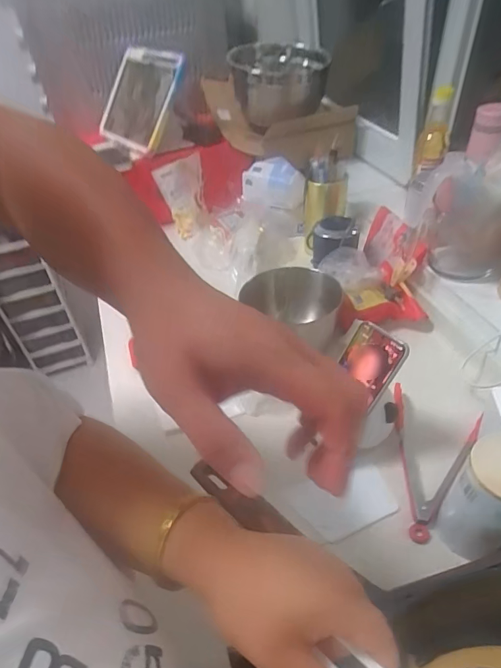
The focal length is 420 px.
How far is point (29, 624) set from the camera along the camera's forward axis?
159 mm

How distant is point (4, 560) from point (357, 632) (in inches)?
7.39

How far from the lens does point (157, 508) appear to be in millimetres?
255

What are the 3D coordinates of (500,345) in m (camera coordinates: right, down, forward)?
(0.389, 0.032, 0.660)

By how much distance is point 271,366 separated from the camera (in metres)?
0.20

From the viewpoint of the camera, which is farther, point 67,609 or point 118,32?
point 118,32

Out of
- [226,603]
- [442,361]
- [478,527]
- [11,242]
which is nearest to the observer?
[226,603]

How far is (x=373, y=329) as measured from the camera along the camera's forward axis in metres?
0.53

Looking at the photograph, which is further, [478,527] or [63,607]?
[478,527]

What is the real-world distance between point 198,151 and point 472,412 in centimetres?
90.7

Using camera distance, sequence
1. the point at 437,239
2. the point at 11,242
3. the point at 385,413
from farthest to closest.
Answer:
the point at 11,242, the point at 437,239, the point at 385,413

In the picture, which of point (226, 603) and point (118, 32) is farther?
point (118, 32)

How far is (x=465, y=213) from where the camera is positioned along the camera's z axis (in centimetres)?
72.8

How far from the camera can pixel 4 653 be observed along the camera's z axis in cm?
14.8

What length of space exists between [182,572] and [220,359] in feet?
0.44

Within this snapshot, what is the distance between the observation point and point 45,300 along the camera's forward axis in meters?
2.01

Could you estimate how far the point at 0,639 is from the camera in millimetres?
150

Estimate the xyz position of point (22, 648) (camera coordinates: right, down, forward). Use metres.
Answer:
(-0.101, 0.138, 0.152)

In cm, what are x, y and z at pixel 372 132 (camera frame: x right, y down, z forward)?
(31.8, -47.1, 126.1)

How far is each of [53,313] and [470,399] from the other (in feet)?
6.16

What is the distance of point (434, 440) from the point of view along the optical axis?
57.3 centimetres

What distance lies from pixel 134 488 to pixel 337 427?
153mm

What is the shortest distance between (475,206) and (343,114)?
0.65m
